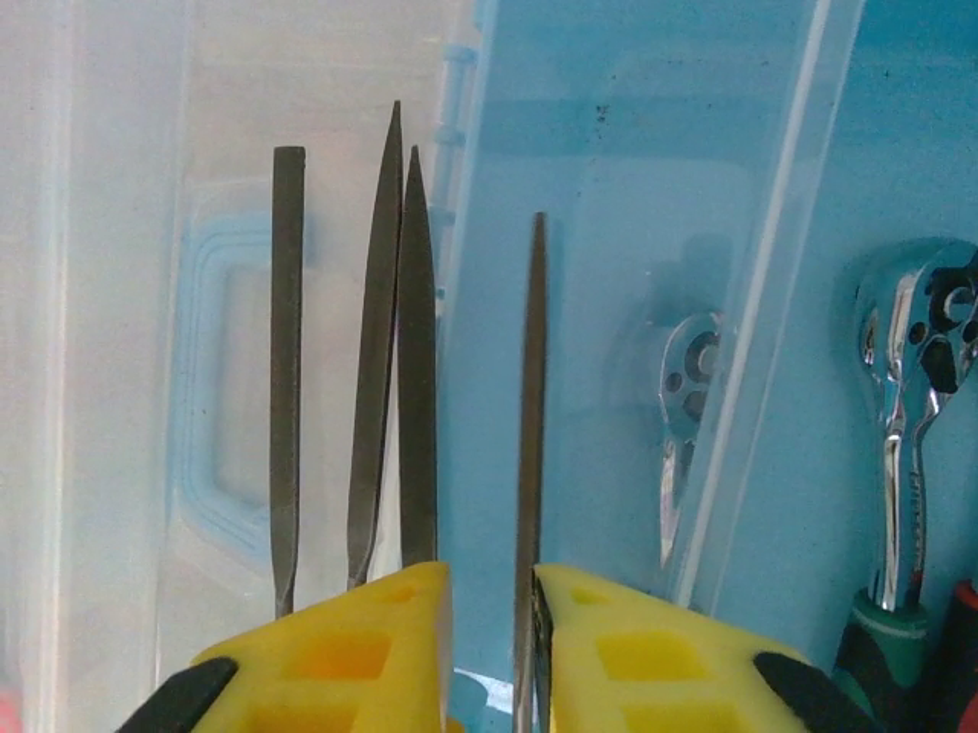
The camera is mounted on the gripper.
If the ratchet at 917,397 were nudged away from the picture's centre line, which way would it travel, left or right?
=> right
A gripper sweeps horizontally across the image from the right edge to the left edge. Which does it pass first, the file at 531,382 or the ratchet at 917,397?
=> the ratchet
